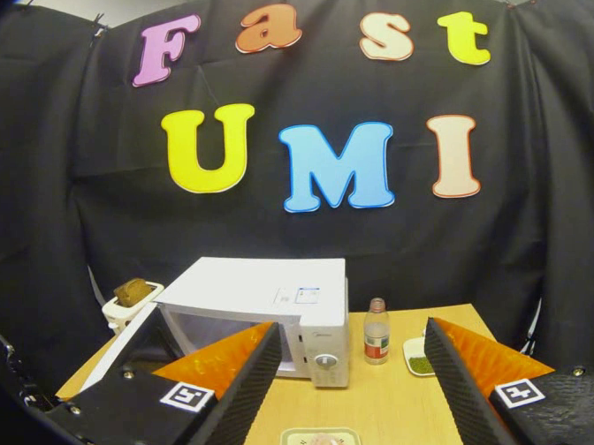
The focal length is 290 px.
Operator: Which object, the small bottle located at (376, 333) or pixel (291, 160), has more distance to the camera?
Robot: pixel (291, 160)
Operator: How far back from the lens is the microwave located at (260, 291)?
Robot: approx. 57.0 cm
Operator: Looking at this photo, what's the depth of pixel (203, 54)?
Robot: approx. 76.7 cm
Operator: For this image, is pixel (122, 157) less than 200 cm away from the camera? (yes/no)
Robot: yes
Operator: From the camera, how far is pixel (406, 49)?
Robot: approx. 72.0 cm
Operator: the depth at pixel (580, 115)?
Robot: approx. 45.1 cm
